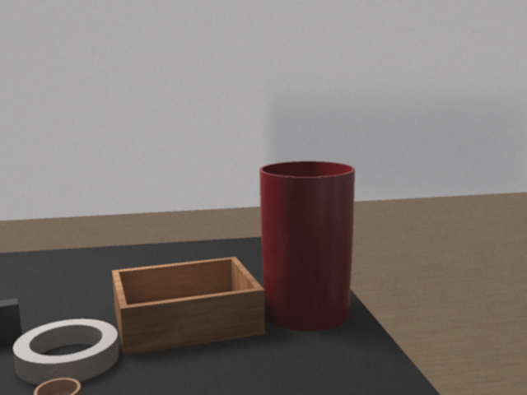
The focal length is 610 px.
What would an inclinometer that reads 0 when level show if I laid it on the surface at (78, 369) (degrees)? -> About 90 deg.
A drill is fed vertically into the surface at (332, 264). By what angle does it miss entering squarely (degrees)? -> About 88 deg.
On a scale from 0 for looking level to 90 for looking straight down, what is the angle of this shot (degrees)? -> About 13 deg.
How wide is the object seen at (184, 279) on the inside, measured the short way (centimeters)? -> About 12cm.
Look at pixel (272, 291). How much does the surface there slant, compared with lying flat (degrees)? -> About 87 deg.
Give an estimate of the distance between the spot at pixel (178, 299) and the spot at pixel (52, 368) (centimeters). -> About 15cm.
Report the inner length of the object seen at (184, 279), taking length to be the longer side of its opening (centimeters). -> About 15cm.
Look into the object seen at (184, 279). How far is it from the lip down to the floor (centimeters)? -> About 5cm.
